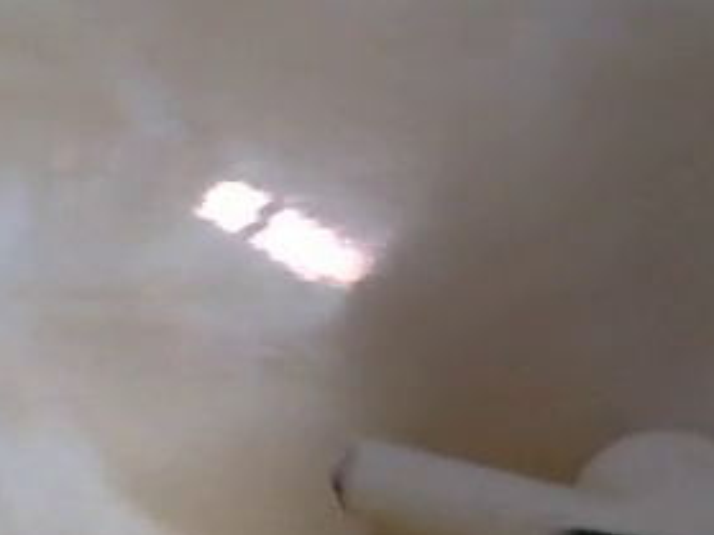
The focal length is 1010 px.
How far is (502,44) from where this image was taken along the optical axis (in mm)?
72

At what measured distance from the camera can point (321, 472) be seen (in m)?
0.09

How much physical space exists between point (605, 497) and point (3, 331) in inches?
2.37

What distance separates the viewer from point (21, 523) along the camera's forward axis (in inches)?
4.38

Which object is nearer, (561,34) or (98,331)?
(561,34)

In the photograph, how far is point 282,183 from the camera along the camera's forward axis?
84 mm

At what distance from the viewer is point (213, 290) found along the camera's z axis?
9.0 centimetres

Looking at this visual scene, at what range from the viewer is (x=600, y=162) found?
7.3cm

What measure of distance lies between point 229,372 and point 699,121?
0.154ft

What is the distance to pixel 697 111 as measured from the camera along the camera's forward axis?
6.9 cm

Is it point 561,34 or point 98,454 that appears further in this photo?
point 98,454

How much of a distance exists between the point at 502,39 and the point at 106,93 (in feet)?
0.12

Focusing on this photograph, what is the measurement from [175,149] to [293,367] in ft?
0.07

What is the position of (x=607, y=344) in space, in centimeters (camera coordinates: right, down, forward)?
(2.0, 0.6, 7.8)

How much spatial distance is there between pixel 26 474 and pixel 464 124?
63 mm

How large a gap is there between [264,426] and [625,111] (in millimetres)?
44

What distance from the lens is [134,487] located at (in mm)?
103

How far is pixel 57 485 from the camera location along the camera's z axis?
0.350ft

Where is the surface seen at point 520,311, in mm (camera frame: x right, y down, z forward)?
(13, 3, 80)

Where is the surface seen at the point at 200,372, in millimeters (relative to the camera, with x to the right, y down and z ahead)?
(-14, 10, 94)

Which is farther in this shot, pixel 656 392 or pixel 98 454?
pixel 98 454
